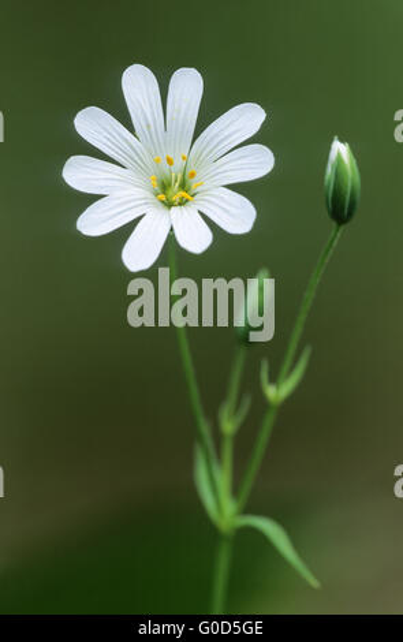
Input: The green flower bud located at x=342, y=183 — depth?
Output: 11.4 centimetres
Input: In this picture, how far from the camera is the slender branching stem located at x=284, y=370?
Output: 11.5 centimetres
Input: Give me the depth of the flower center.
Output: 12.3 centimetres
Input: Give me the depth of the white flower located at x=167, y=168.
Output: 12.3 centimetres
